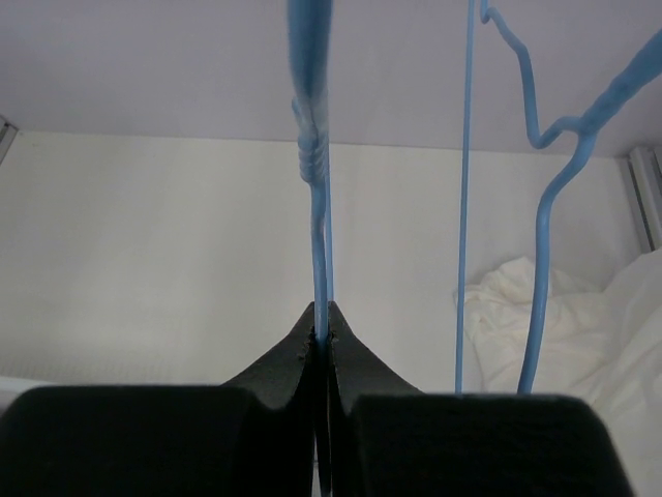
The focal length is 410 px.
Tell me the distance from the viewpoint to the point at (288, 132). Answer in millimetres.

around 621 millimetres

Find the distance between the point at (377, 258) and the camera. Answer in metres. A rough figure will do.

around 0.56 metres

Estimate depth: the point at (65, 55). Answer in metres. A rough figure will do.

around 0.52 metres

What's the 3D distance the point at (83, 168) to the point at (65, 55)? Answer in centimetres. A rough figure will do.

around 19 centimetres

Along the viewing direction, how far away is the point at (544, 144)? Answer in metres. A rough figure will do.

around 0.58 metres

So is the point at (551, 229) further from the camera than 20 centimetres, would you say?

yep

